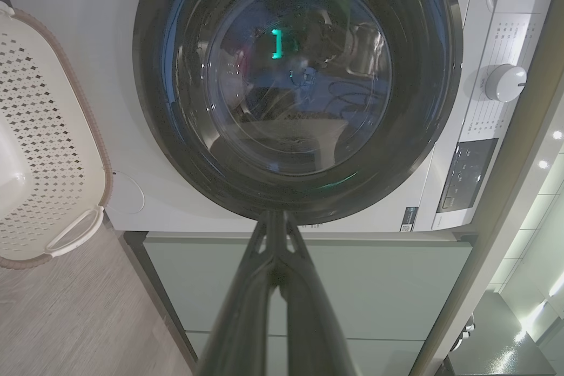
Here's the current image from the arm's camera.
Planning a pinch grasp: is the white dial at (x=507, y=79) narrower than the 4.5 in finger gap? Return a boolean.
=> True
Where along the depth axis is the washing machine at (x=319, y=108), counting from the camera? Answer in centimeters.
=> 45.3 cm, roughly.
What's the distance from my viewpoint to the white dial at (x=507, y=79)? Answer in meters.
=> Roughly 0.393 m.
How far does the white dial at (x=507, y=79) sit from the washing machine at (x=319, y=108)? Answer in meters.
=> It comes to 0.290 m.
